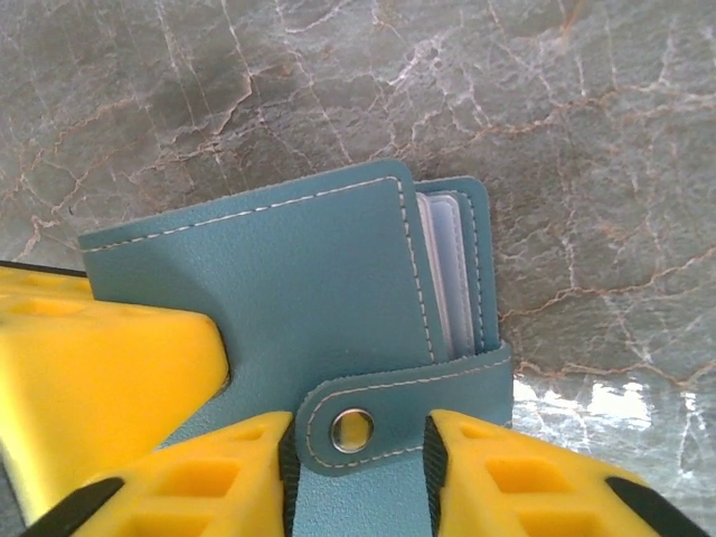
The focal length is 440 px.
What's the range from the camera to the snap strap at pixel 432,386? 9.6 cm
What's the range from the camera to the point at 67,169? 14.8 cm
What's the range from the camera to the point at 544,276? 10.2 cm
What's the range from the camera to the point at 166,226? 8.9 cm
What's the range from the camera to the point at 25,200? 16.0 cm
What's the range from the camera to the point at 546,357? 10.6 cm
